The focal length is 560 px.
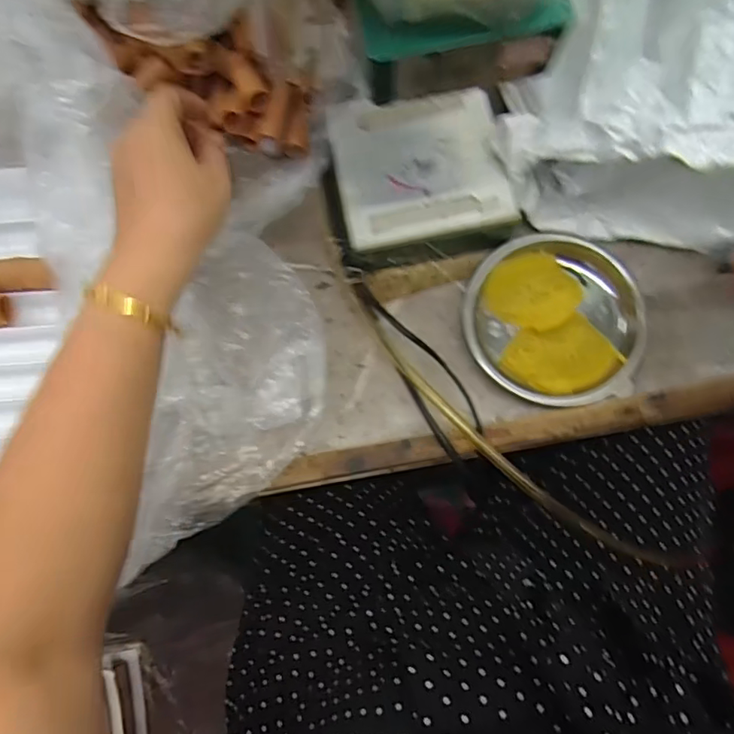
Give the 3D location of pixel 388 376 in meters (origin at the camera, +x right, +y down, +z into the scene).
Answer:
(0.017, 0.007, 0.438)

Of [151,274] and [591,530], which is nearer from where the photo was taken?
[151,274]

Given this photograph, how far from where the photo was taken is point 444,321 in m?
0.436

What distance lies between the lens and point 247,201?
1.503ft

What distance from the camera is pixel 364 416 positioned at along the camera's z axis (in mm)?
428

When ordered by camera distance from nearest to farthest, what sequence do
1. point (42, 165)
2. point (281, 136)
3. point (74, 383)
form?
point (74, 383) < point (42, 165) < point (281, 136)

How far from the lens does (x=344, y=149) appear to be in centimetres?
42.3

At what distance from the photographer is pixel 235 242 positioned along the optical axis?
0.424m

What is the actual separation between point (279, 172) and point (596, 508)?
1.304ft

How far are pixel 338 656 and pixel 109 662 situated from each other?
283 millimetres

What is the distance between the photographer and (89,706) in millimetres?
256

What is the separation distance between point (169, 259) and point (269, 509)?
0.958ft

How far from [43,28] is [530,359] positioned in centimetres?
38.7

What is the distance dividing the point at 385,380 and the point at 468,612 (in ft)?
0.569

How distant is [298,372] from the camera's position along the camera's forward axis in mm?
398

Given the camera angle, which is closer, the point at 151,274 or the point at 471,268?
the point at 151,274

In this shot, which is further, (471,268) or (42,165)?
(471,268)

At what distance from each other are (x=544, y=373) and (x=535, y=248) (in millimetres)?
99

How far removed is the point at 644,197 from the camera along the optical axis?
444mm

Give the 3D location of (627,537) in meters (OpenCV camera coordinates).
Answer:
(0.219, 0.143, 0.473)

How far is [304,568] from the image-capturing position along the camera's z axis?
1.563 feet

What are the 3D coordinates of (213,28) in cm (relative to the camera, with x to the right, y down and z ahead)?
(-10.4, -23.1, 38.3)

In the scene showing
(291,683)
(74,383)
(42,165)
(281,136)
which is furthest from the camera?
(281,136)
